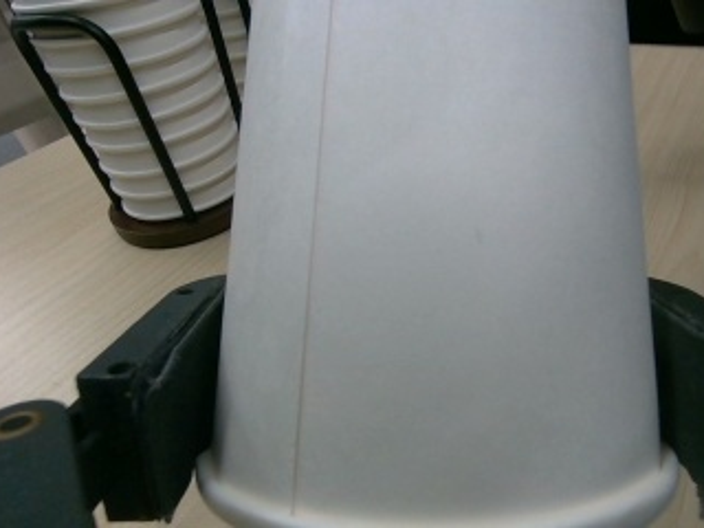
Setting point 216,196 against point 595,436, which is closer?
point 595,436

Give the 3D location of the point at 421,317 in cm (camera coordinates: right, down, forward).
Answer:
(0.9, 0.7, 6.1)

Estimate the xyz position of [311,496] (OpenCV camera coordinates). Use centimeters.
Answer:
(-0.5, 3.1, 6.4)

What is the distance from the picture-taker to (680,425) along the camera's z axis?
0.236ft

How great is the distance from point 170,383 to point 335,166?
0.04m

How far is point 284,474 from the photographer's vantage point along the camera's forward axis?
0.07 metres

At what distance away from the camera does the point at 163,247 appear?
0.30 metres

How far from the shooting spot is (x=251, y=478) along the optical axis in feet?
0.23

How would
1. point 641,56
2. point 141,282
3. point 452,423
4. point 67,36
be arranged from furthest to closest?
point 641,56 > point 141,282 > point 67,36 > point 452,423

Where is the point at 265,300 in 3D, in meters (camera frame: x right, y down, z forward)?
(-0.012, 0.005, 0.070)

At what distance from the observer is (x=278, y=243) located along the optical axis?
0.227ft

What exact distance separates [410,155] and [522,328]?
2.7 cm

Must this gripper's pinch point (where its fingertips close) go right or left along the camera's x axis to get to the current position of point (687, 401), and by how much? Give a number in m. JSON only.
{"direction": "right", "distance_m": 0.035}

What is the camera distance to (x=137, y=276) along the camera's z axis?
11.17 inches

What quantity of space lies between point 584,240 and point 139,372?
6.3cm

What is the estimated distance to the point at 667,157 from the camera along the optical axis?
0.29 metres

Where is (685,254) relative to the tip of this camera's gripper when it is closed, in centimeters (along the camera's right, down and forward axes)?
(14.5, -1.3, 10.9)

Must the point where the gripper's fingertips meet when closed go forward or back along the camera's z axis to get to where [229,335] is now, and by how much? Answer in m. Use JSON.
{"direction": "back", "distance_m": 0.036}

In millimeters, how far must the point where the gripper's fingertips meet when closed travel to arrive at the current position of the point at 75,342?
210

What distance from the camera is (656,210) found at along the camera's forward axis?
0.25m

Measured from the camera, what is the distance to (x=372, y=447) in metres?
0.06

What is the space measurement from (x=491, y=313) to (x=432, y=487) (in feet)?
0.08

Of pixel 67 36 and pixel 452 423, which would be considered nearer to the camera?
pixel 452 423

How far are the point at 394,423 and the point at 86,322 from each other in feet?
0.81

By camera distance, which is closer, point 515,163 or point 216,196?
point 515,163

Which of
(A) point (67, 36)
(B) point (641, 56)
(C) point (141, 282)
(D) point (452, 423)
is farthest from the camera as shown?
(B) point (641, 56)
